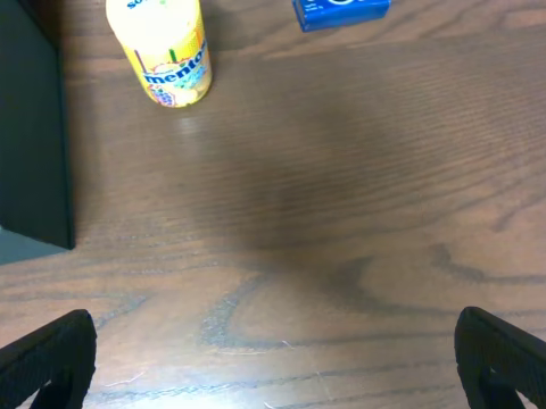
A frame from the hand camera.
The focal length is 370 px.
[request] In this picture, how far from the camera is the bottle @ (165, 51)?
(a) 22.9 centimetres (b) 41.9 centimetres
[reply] a
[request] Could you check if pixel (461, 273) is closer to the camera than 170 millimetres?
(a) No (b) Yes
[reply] a
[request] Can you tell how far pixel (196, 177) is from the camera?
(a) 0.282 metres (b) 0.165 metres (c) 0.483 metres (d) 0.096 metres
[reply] a
